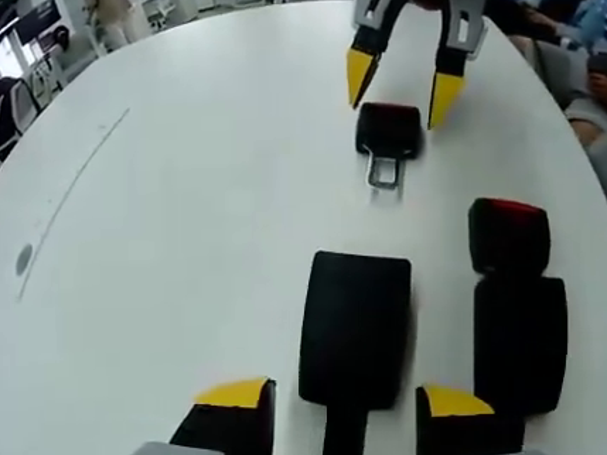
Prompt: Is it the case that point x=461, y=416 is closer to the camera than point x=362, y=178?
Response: Yep.

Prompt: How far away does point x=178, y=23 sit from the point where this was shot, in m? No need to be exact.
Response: ~3.02 m.

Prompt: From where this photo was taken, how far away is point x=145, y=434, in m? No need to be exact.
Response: ~0.14 m.

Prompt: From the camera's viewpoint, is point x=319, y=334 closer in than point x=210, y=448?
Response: Nope.

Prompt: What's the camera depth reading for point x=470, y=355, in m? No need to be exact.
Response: ~0.14 m.

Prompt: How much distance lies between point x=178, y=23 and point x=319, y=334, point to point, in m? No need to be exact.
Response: ~4.33 m.

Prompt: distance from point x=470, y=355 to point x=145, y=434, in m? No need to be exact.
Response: ~0.21 m.

